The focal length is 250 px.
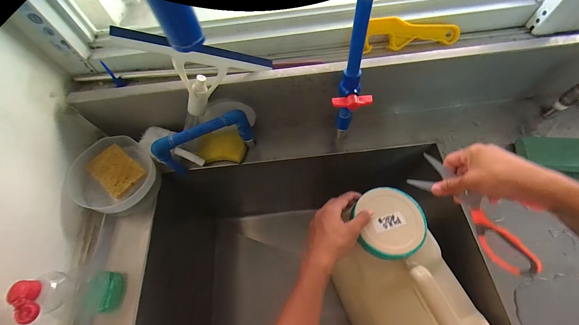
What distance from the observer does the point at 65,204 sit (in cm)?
43.6

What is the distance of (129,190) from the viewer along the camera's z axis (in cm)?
48.2

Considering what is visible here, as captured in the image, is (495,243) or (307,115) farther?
(307,115)

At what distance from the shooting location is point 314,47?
1.699 feet

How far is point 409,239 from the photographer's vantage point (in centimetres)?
40.9

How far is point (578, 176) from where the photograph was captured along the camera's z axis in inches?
19.18

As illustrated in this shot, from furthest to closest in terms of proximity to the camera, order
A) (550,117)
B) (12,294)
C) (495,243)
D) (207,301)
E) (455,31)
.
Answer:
1. (207,301)
2. (550,117)
3. (455,31)
4. (495,243)
5. (12,294)

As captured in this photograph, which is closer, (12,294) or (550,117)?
(12,294)

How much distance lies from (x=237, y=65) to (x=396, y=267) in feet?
1.459

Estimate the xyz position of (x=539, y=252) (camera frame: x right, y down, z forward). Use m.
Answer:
(0.428, 0.155, 0.429)

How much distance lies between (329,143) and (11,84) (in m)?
0.595

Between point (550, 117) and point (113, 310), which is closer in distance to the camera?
point (113, 310)

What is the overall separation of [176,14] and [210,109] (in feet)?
1.224

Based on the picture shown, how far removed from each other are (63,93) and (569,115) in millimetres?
1039

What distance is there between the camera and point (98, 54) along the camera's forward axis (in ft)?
1.641

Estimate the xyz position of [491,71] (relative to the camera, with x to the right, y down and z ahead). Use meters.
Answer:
(0.419, -0.189, 0.521)

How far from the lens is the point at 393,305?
415 mm

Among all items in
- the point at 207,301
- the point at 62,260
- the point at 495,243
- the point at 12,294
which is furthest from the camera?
the point at 207,301

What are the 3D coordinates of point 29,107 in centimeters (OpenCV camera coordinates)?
(-44.7, -9.4, 43.1)

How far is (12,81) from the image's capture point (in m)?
0.409

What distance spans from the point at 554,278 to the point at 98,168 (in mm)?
831

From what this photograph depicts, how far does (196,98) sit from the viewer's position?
43.4cm

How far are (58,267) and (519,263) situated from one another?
707 mm
